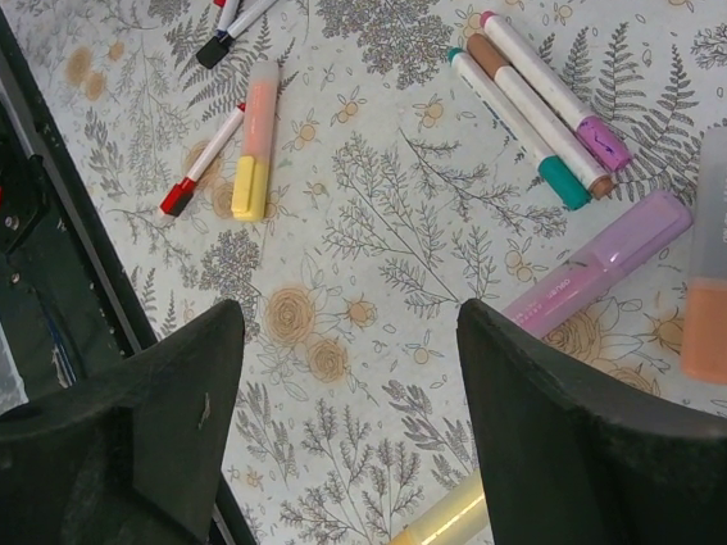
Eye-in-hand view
Query: To bring the camera into contact with one of the yellow cap at pixel (250, 180) or the purple highlighter at pixel (654, 221), which needs more travel?
Result: the yellow cap
Query: To narrow the gap between the purple highlighter at pixel (654, 221) and the yellow cap at pixel (250, 180) by nudging only the yellow cap at pixel (250, 180), which side of the yellow cap at pixel (250, 180) do you touch, left or right, in the camera's view?
Result: left
Query: Suppose the yellow cap at pixel (250, 180) gets bumped rightward in the photo. Does that move it toward the centre?
Result: yes
Query: If a torch held at the camera lights two identical objects, which ends up lit more weakly, the purple highlighter at pixel (654, 221) or the yellow cap at pixel (250, 180)?
Result: the yellow cap
